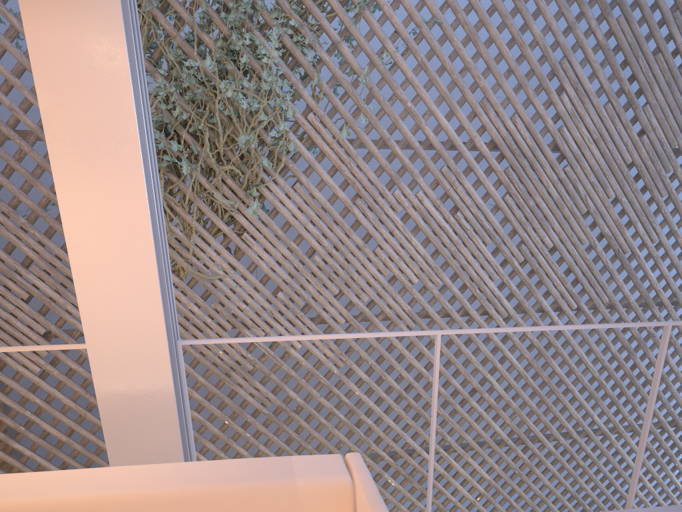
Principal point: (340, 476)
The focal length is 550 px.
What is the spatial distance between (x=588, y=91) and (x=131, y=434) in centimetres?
279

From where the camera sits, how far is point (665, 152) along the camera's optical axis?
9.23 ft

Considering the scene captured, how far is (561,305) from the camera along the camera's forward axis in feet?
9.79

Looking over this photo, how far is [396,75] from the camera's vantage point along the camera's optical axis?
3.47m

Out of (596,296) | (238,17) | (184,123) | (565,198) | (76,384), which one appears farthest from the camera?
(596,296)

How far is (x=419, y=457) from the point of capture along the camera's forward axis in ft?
14.9

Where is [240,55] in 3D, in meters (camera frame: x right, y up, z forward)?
(-0.41, 1.70, 2.22)

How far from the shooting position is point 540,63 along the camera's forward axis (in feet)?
8.35

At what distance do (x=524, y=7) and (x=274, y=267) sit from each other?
155cm

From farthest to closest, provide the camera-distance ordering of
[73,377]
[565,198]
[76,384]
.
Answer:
[73,377] > [565,198] > [76,384]

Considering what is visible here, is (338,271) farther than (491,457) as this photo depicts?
No

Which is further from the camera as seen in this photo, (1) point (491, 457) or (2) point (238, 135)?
(1) point (491, 457)

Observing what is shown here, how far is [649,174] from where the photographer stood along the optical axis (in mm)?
2843

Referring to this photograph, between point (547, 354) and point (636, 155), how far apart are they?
1041 mm

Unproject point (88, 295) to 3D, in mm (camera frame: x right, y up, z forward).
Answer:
(-459, 329, 998)

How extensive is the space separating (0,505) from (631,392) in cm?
488

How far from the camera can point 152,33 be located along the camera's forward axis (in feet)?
6.87

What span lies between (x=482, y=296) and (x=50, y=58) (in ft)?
7.66

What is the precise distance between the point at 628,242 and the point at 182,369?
278 cm

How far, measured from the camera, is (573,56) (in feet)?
8.25

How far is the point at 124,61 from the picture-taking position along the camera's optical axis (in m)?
0.87

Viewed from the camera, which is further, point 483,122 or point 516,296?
point 516,296

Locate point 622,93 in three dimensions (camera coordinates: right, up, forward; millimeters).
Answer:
(1383, 1884, 2694)
